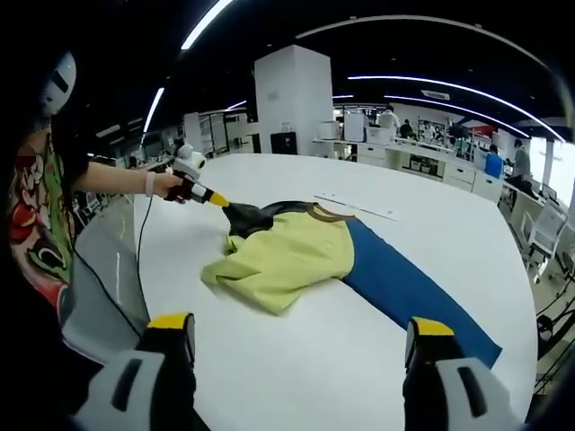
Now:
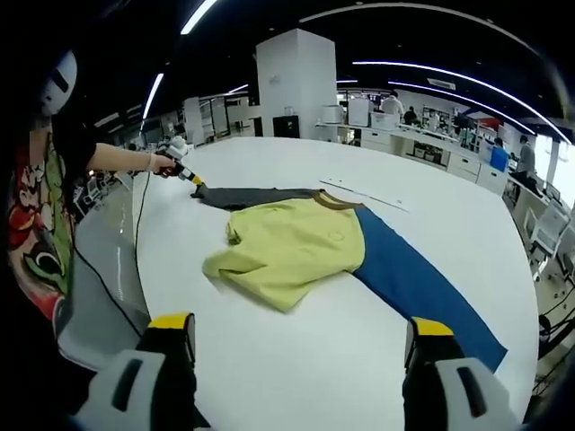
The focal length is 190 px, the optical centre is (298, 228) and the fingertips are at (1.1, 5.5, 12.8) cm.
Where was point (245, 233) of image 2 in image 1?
[241, 243]
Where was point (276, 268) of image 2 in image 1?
[269, 274]
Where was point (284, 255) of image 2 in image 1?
[277, 263]
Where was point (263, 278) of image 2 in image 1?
[257, 284]
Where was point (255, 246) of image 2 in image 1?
[250, 255]
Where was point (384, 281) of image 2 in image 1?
[372, 286]
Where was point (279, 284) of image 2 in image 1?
[272, 289]
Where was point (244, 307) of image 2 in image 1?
[239, 310]
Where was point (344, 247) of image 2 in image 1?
[335, 255]
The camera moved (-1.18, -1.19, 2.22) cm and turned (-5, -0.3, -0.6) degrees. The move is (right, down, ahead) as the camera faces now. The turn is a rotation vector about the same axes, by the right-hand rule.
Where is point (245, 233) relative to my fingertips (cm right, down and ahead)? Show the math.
In image 1: (241, 243)
Lens distortion: small
With the camera's turn undone = (241, 243) rotated by (5, 0.3, 0.6) degrees = (242, 226)
Parallax in y = 226 - 233 = -7 px, too small to triangulate
Depth ≈ 33.7 cm
Right of the camera ≈ -9.6 cm
Down from the camera ≈ 0.9 cm
From the fingertips = (right, down, depth) - fingertips = (-9.6, 0.9, 33.7) - (1.1, 5.5, 12.8) = (-10.7, -4.6, 20.9) cm
Between the fingers? no
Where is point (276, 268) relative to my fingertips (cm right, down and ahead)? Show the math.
In image 1: (269, 274)
Lens distortion: too large to triangulate
Depth ≈ 27.9 cm
Right of the camera = (x - centre x) × depth / focal length = (276 - 298) × 27.9 / 190 = -3.2 cm
Down from the camera = (y - centre y) × depth / focal length = (268 - 228) × 27.9 / 190 = 5.9 cm
From the fingertips = (right, down, depth) - fingertips = (-3.2, 5.9, 27.9) - (1.1, 5.5, 12.8) = (-4.3, 0.4, 15.1) cm
Between the fingers? no
